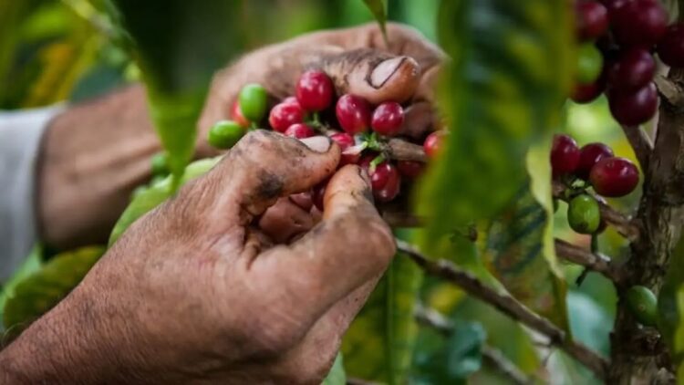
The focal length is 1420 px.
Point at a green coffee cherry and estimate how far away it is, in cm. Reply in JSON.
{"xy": [642, 305], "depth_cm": 43.0}
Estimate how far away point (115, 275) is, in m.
0.43
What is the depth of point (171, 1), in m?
0.31
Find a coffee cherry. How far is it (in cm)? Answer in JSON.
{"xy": [614, 177], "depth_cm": 42.3}
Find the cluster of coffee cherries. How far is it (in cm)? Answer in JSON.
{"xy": [337, 125], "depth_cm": 47.7}
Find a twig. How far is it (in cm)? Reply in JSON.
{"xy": [506, 306], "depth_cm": 49.5}
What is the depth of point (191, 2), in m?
0.31
